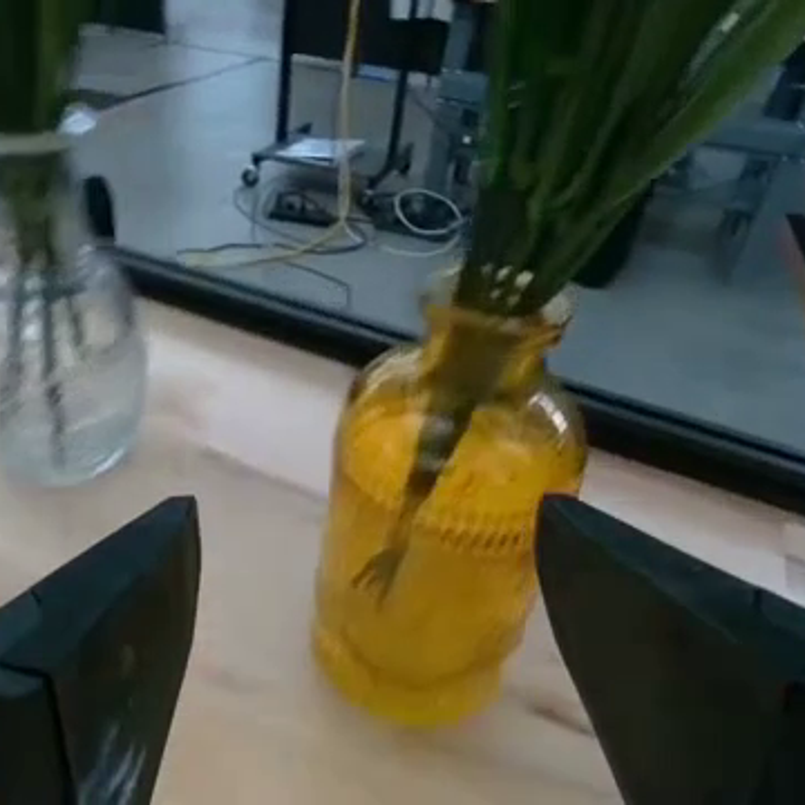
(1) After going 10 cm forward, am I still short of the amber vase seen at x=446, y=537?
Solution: no
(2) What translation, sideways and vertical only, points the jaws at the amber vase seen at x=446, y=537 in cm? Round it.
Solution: right: 2 / down: 3
